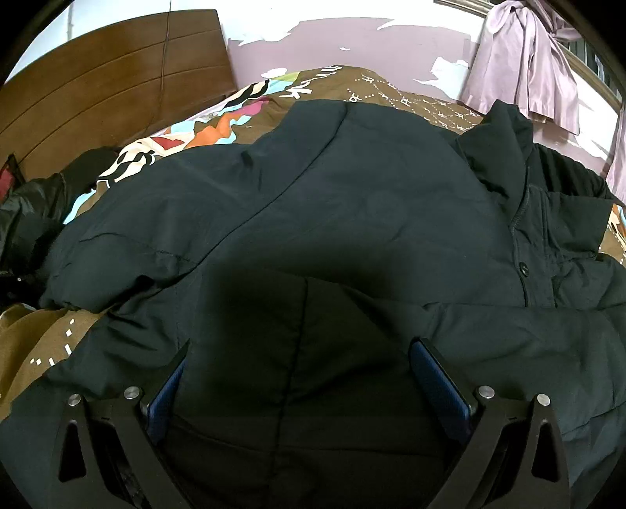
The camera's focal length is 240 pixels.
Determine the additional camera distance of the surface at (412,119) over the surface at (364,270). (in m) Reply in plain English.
About 0.043 m.

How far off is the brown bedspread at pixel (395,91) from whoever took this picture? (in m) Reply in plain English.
I'd say 0.440 m.

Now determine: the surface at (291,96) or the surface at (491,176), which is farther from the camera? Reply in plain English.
That would be the surface at (291,96).

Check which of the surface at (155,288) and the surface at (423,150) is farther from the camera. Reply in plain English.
That would be the surface at (423,150).

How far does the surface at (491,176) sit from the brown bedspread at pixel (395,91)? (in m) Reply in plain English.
They're about 0.462 m apart.

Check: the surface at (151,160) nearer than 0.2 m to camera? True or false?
False

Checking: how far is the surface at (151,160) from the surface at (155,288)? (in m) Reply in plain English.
It comes to 0.369 m.

